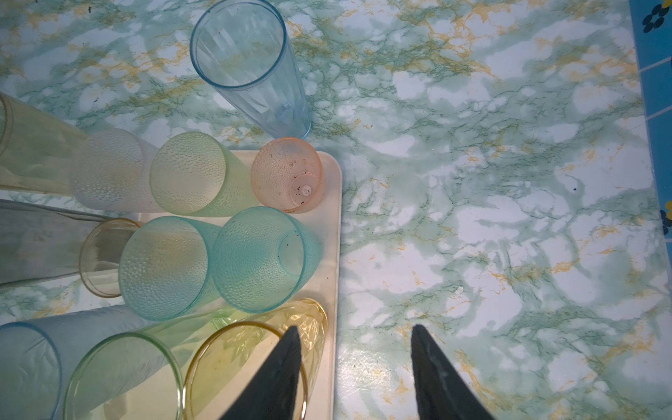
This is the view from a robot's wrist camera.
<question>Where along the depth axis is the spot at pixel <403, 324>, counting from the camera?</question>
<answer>11.2in.</answer>
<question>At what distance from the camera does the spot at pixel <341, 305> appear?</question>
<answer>11.5in.</answer>
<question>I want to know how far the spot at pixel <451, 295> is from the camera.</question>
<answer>11.3in.</answer>
